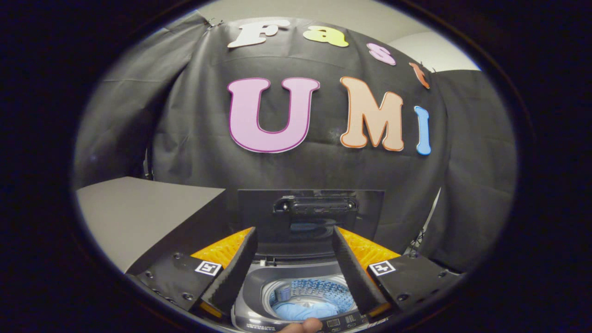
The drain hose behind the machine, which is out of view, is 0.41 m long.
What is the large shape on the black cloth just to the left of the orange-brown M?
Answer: It is a pinkish-purple letter U.
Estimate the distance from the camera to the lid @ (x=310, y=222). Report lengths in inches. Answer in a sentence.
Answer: The photo places the lid @ (x=310, y=222) at a depth of 12 inches.
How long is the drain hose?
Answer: 0.41 m
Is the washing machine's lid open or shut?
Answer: It is open.
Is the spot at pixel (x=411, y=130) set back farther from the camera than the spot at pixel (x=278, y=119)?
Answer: Yes.
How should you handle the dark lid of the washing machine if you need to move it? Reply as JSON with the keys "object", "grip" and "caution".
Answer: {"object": "washing machine lid", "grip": "hold or push gently near its free edge", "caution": "move it slowly around its hinge, without slamming it, and keep clear of any hands"}
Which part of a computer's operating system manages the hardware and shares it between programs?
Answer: The kernel
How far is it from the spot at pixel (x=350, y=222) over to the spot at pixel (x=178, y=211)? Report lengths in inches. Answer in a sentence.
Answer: The vector from the spot at pixel (x=350, y=222) to the spot at pixel (x=178, y=211) has a length of 14 inches.
